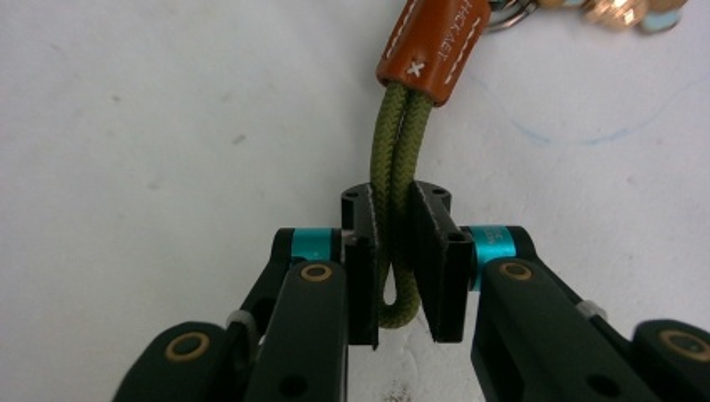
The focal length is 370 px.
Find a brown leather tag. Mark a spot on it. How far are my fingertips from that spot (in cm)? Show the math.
Where the fingertips would meet: pixel (383, 221), depth ≈ 11.2 cm
Brown leather tag: pixel (439, 25), depth ≈ 8.7 cm
Ahead = object depth - fingertip depth = 8.7 - 11.2 = -2.5 cm
Right of the fingertips ≈ 1.1 cm
Down from the fingertips ≈ -4.8 cm
Total distance = √(ahead² + right² + down²) = √((-2.5)² + 1.1² + (-4.8)²) = 5.5 cm
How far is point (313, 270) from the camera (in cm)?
6.5
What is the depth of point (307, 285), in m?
0.061
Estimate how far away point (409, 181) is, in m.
0.092
